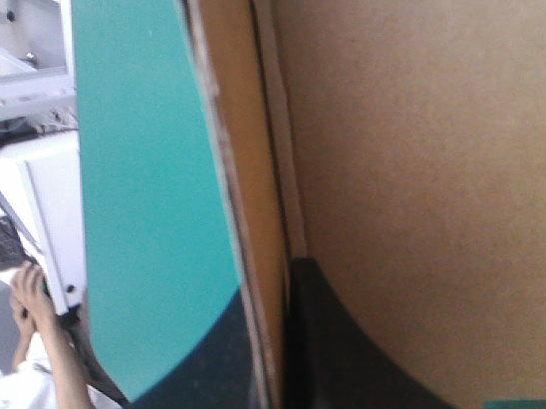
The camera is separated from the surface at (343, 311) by 93 millimetres.
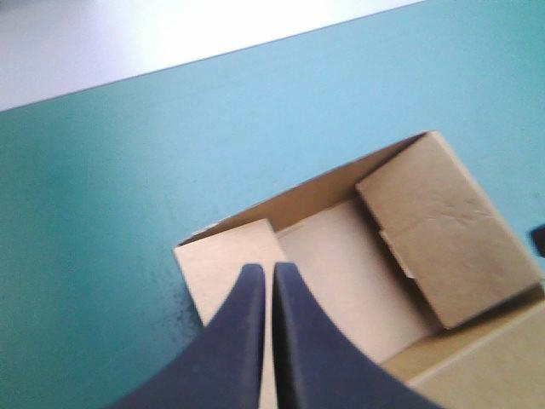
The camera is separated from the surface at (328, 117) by 587 millimetres.
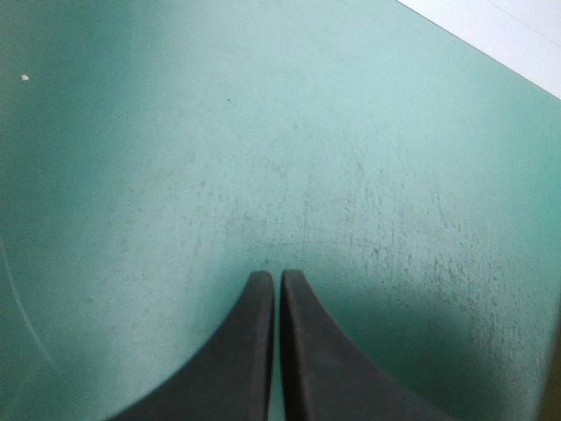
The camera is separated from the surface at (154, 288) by 306 millimetres.
